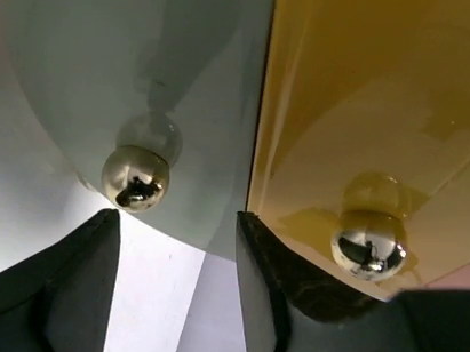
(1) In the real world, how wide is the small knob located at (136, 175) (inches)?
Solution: approximately 0.9 inches
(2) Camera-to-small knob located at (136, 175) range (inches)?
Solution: approximately 5.8 inches
